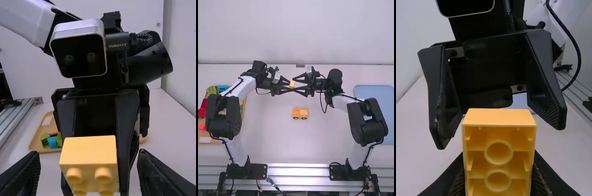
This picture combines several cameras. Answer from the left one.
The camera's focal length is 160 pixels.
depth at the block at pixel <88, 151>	9.0 centimeters
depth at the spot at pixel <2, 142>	53.6 centimeters
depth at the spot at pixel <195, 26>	56.8 centimeters
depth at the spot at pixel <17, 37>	72.1 centimeters
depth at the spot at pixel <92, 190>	9.6 centimeters
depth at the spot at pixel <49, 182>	38.7 centimeters
